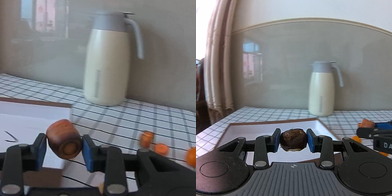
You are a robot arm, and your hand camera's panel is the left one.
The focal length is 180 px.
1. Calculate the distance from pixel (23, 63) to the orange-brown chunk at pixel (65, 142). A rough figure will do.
669 mm
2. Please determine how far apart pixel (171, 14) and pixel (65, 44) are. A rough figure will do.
389 mm
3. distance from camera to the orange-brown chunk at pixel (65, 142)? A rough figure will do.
129 mm
